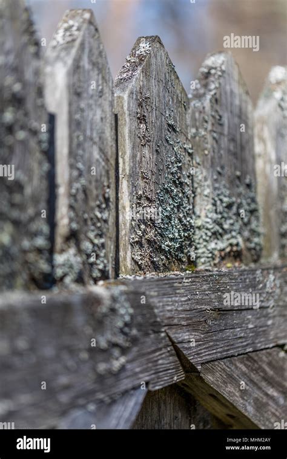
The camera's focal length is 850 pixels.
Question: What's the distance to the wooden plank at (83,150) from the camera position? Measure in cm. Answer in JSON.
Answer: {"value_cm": 87.1}

